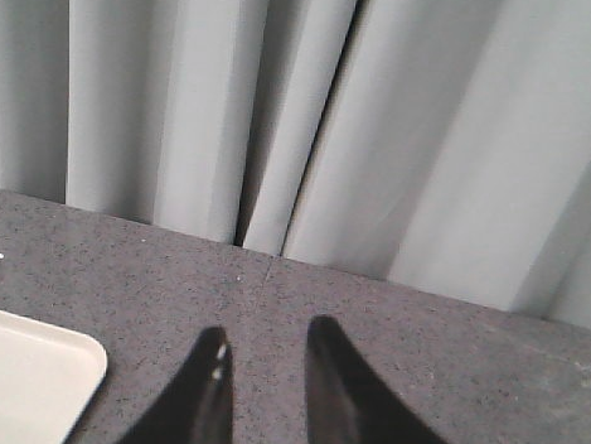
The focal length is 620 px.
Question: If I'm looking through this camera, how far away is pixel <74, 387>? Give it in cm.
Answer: 46.1

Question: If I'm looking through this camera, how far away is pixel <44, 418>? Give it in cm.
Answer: 43.5

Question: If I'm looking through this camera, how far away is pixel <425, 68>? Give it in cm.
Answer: 54.6

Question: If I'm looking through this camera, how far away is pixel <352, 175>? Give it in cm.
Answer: 58.8

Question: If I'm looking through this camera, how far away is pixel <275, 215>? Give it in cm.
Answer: 62.2

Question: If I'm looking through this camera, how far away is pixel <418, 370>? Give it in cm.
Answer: 55.1

